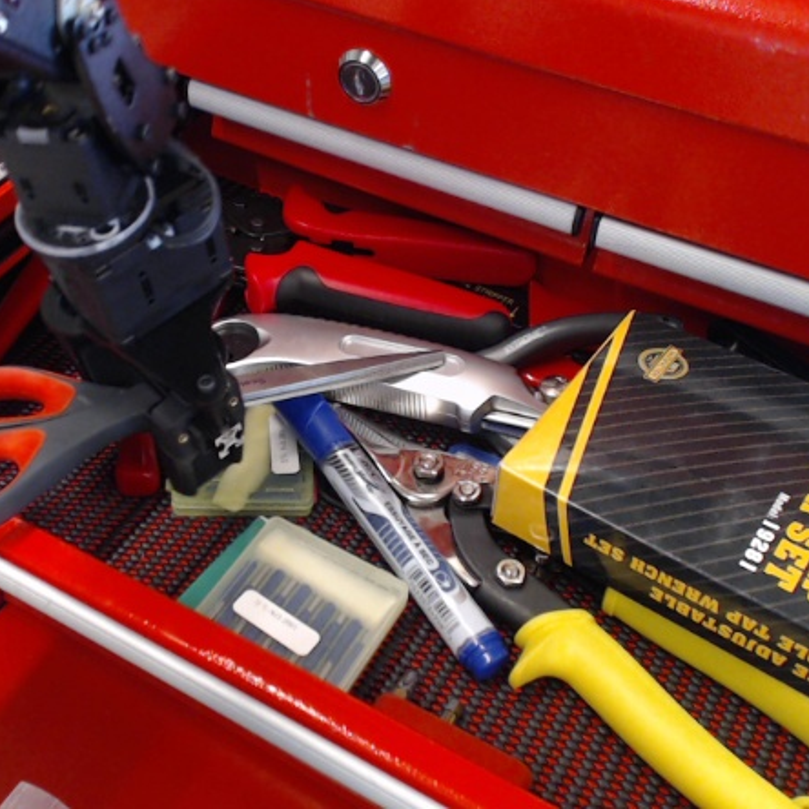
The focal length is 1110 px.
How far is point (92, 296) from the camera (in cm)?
32.5
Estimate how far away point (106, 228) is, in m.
0.30
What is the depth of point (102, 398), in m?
0.41
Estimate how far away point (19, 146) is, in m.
0.29
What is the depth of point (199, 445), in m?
0.35
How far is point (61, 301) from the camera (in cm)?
37.4
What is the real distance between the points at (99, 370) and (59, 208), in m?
0.11
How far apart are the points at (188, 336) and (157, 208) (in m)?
0.04
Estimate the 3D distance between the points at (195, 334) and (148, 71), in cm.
8.4
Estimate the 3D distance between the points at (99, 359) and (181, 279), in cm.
7.3
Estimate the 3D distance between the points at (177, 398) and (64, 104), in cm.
9.6
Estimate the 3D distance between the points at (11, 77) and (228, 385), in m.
0.11
